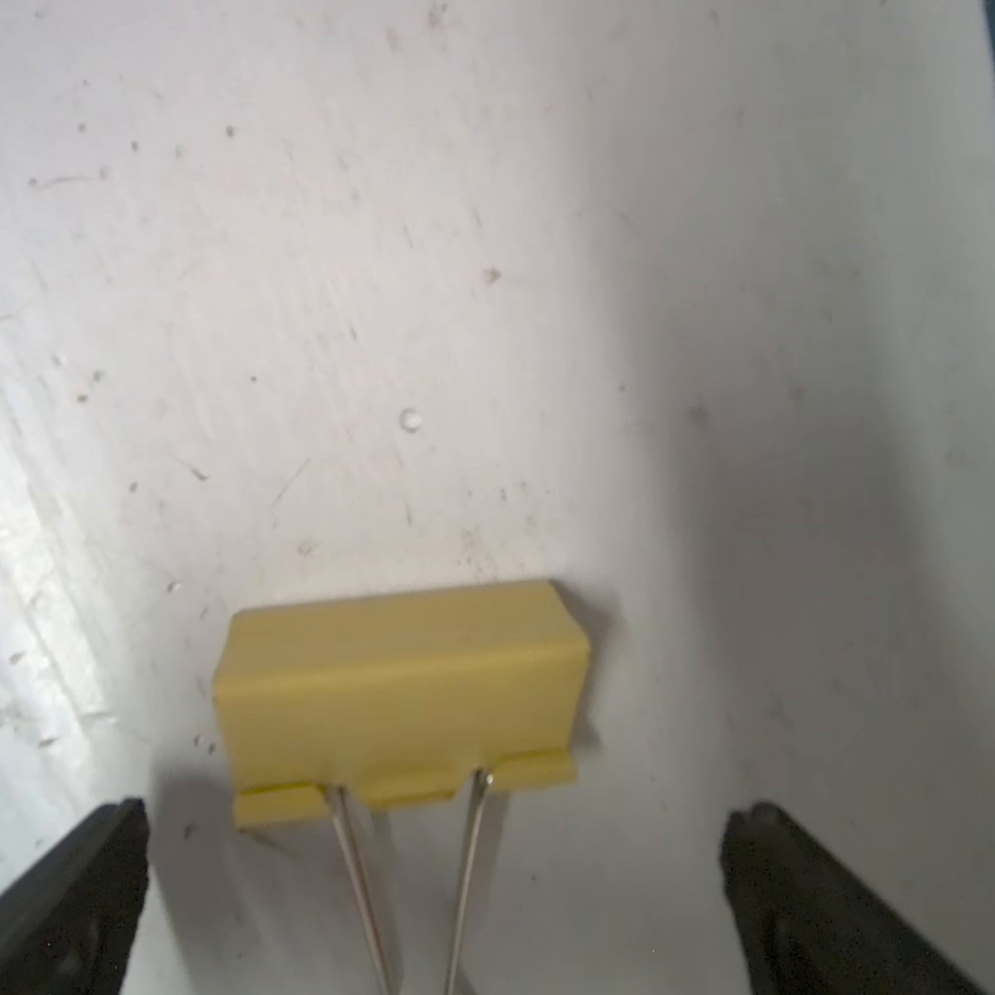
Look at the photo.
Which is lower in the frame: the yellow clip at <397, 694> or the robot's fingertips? The robot's fingertips.
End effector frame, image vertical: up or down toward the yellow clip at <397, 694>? Up.
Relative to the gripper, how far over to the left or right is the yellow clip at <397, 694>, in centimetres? Left: 0.5 centimetres.
